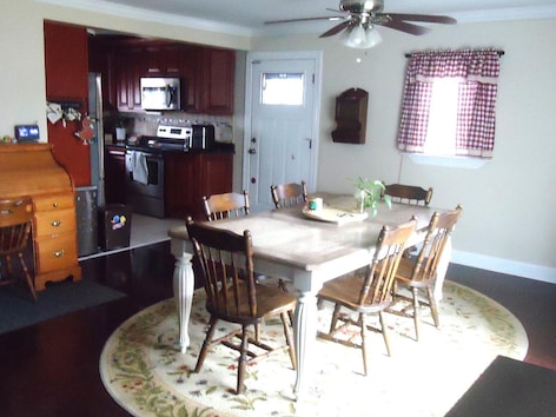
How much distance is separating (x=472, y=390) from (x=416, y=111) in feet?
13.7

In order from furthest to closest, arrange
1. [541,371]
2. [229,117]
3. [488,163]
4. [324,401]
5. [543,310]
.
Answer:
[229,117] > [488,163] > [543,310] > [324,401] > [541,371]

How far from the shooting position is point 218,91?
628 cm

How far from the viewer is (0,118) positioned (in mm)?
4080

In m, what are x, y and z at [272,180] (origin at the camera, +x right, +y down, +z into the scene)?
(-0.06, -0.33, 6.25)

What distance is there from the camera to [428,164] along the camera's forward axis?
511cm

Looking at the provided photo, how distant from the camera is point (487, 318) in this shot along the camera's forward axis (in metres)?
3.75

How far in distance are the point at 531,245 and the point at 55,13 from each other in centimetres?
452

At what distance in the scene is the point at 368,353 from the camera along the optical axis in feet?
9.79

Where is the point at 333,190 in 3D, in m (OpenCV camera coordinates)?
(0.61, -0.20, 5.78)

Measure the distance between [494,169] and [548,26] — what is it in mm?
1238

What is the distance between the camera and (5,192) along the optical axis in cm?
376

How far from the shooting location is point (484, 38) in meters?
4.68

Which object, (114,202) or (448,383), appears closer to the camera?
(448,383)

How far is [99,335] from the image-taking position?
10.6ft

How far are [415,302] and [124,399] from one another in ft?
6.08

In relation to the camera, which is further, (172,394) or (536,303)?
(536,303)

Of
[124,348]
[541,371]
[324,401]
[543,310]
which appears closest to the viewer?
[541,371]

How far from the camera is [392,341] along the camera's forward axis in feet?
11.0

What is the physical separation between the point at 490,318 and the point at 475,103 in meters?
1.99

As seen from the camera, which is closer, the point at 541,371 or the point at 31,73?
the point at 541,371

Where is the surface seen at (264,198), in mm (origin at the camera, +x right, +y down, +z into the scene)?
(-165, -120, 6366)

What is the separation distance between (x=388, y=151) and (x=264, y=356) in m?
3.13
